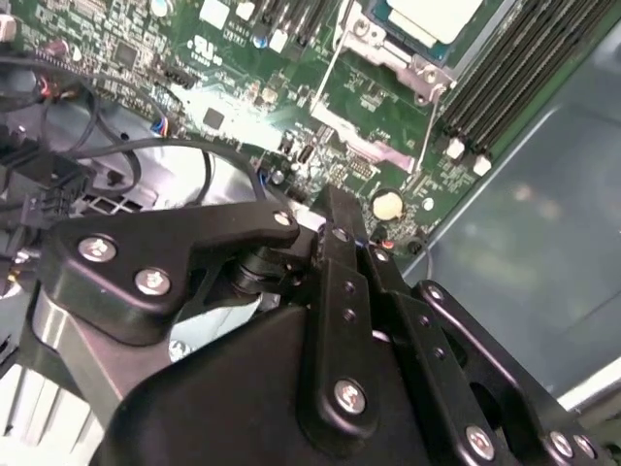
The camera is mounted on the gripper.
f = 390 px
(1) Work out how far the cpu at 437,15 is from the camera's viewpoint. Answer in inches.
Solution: Estimated at 7.7 inches.
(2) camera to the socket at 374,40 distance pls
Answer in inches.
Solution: Depth: 8.1 inches.
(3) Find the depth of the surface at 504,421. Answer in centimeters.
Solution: That's 9.5 centimeters.
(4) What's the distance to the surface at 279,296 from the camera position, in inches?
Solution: Close to 4.7 inches.
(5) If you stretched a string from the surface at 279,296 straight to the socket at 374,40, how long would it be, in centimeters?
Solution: ~15.8 centimeters
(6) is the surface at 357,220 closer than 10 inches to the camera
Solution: Yes
